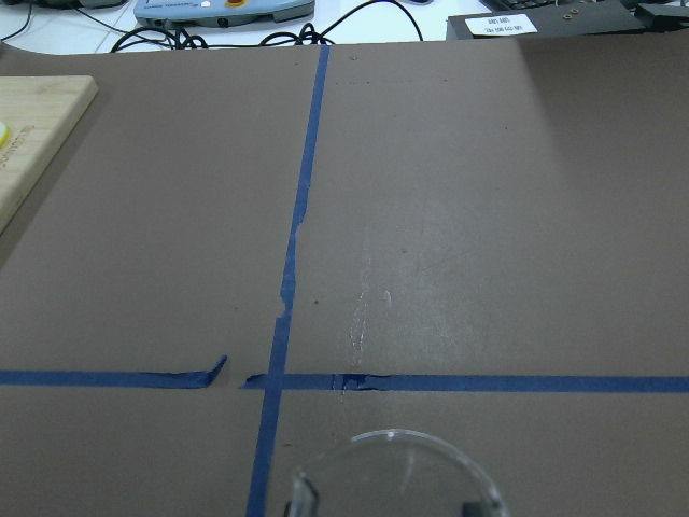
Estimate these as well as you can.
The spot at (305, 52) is 0.0 in above the tabletop.
